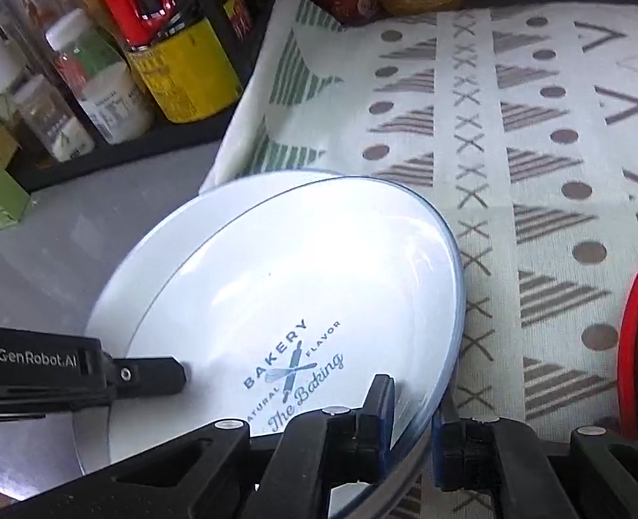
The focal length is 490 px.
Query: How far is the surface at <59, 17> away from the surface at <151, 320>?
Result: roughly 31.7 centimetres
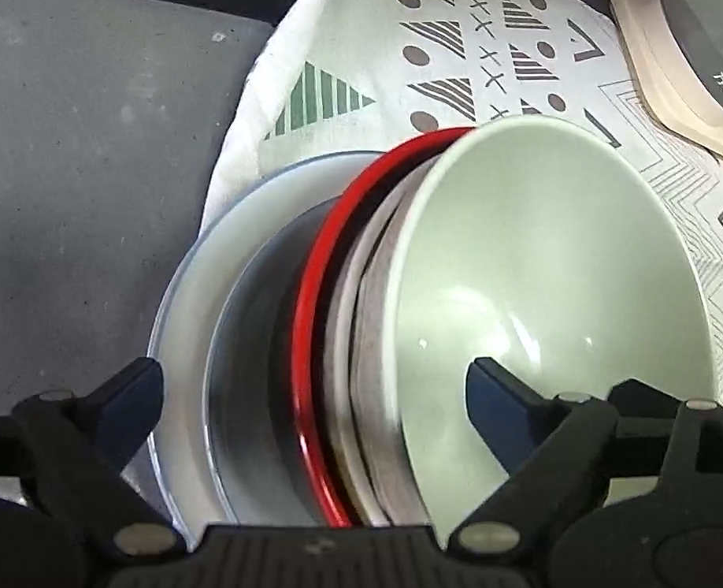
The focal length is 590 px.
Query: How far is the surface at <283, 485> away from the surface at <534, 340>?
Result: roughly 10.5 centimetres
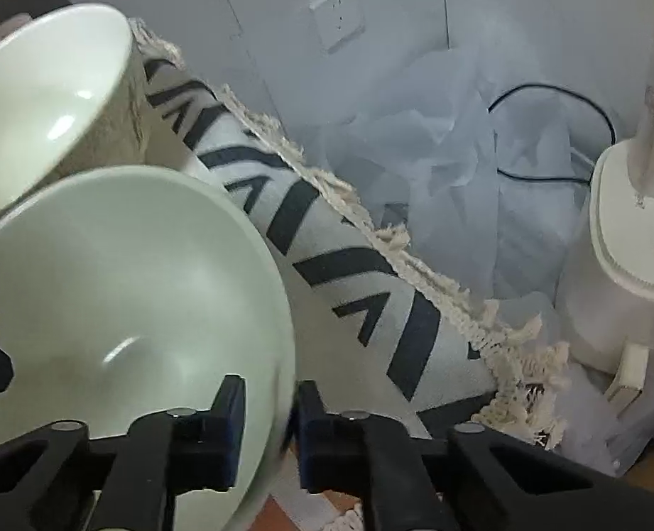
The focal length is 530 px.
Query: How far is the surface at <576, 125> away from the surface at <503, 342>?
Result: roughly 71.5 centimetres
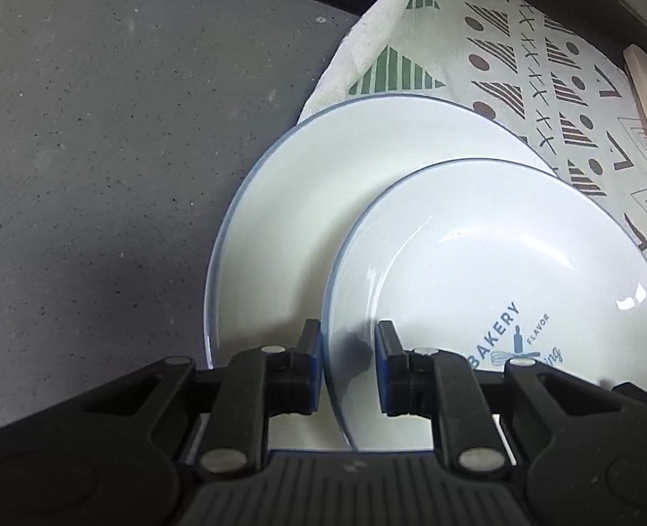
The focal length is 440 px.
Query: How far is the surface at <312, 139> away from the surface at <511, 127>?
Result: roughly 17.8 centimetres
